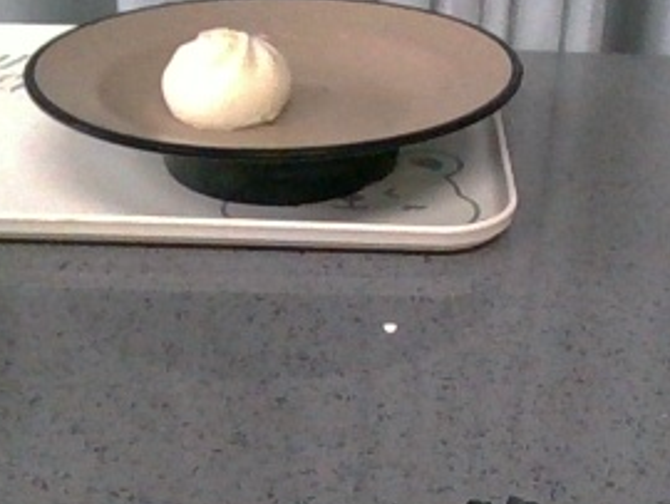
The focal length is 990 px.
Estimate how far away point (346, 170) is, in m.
0.442
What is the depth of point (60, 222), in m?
0.408
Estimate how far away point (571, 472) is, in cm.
29.6
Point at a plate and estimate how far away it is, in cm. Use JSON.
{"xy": [388, 75], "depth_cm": 52.6}
